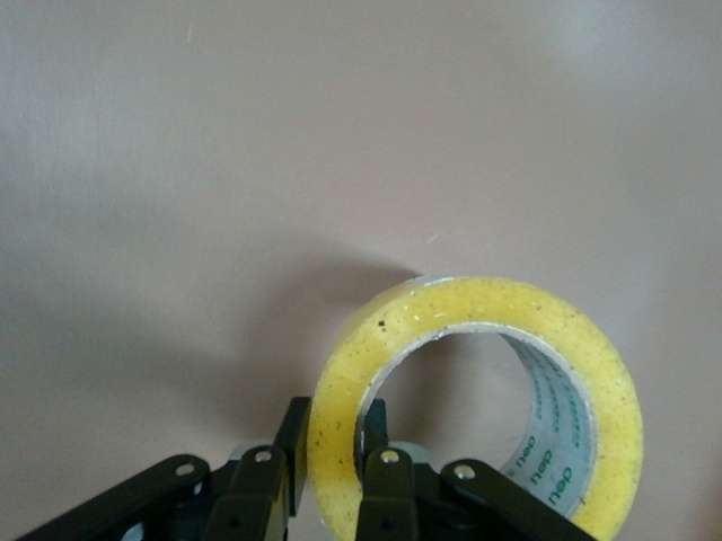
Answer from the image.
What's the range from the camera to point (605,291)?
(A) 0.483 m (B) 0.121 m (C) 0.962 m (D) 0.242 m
(D) 0.242 m
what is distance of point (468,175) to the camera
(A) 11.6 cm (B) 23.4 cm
(B) 23.4 cm
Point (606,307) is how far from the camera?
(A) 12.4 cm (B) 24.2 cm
(B) 24.2 cm
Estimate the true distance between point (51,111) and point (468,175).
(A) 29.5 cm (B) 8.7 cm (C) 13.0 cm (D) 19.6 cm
(D) 19.6 cm
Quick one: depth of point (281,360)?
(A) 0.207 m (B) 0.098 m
(A) 0.207 m
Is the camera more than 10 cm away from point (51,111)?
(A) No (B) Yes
(B) Yes
